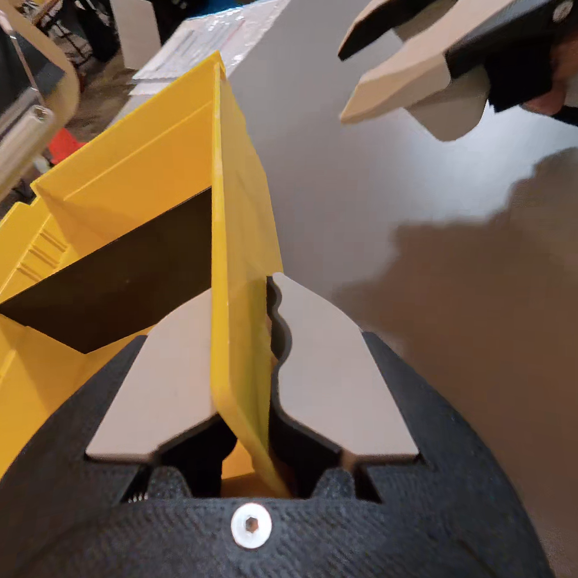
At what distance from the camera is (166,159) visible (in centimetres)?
29.4

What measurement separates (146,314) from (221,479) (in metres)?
0.17

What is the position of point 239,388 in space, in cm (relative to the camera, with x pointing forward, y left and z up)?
(8.0, 1.3, -2.5)

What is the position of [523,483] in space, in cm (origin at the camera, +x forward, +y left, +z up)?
(16.2, -10.7, -9.1)

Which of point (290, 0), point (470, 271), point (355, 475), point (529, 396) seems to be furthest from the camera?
point (290, 0)

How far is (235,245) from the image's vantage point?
118mm

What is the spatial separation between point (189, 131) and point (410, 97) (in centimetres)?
18.7

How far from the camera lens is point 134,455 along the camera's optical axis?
0.06 metres

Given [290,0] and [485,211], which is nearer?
[485,211]

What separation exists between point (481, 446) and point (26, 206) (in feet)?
1.18

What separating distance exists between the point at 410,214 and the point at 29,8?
192.10 inches

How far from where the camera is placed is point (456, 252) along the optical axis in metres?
0.23

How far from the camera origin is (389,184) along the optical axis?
28.3 centimetres

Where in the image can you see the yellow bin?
[128, 232]

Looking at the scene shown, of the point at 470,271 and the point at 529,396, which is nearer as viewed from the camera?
the point at 529,396

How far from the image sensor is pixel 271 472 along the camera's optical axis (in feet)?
0.30

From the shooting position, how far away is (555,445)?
0.17 meters

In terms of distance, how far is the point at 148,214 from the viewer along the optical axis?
0.33 m
